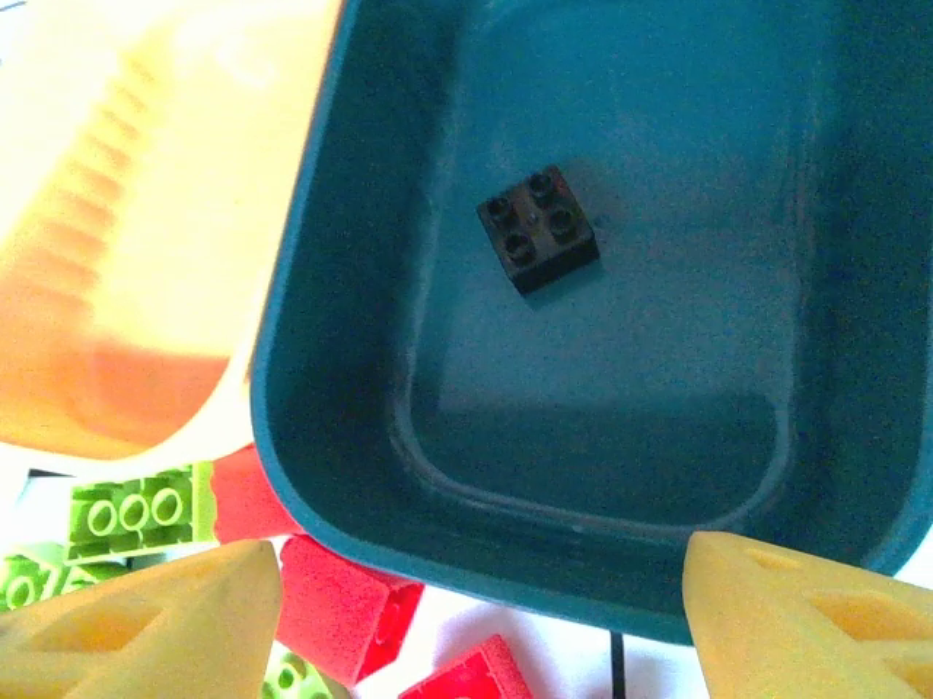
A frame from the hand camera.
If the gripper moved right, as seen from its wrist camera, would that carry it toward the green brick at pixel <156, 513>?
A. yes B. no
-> B.
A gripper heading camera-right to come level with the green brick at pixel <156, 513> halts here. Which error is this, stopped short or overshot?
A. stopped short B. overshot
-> B.
